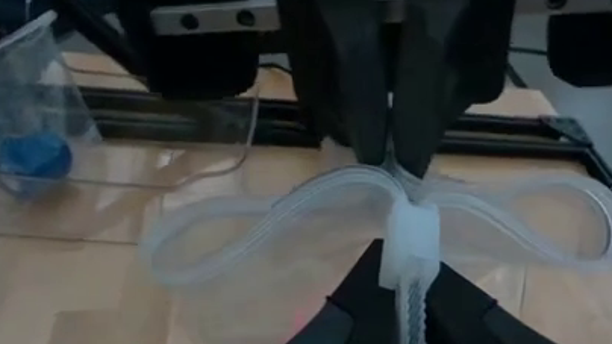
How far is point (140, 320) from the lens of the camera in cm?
41.7

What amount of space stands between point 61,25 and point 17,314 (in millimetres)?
275

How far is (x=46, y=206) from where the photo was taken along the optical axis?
19.42 inches

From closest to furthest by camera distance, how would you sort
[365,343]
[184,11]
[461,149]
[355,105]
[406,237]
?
[365,343], [406,237], [355,105], [184,11], [461,149]

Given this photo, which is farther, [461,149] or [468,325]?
[461,149]

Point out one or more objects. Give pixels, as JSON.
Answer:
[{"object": "clear plastic bag", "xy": [382, 223]}]

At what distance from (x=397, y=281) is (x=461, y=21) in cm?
8.0

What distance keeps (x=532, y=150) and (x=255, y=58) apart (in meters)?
0.558

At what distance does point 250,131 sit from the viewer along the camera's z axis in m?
0.595

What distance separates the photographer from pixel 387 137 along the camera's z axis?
11.6 centimetres

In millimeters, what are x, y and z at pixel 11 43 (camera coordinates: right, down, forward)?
(-260, -114, 458)

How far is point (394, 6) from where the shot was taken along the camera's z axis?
0.523 feet

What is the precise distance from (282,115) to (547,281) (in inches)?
14.25

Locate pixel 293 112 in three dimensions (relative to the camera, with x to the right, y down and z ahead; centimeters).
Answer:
(-1.5, -7.5, 62.9)

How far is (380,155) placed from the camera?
114mm

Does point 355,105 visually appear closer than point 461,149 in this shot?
Yes

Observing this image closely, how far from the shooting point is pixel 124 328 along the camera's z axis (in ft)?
1.344

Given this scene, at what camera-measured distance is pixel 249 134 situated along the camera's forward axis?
0.595 metres
